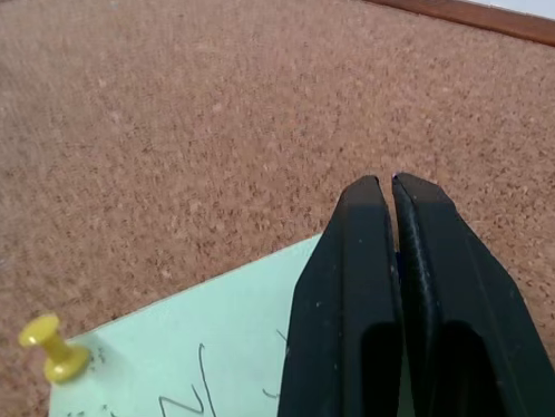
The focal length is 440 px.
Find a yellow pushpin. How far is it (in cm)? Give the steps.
Pixel: (66, 360)
Edge pixels: (29, 323), (77, 374)
Apparent span = √((77 − 29)² + (374 − 323)²) = 70 px
Actual span ≈ 1.4 cm
Distance from the camera = focal length × actual span / apparent span = 440 × 1.4 / 70 = 8.8 cm
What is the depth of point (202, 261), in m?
0.105
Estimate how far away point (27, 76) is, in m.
0.173
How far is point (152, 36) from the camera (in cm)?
19.2
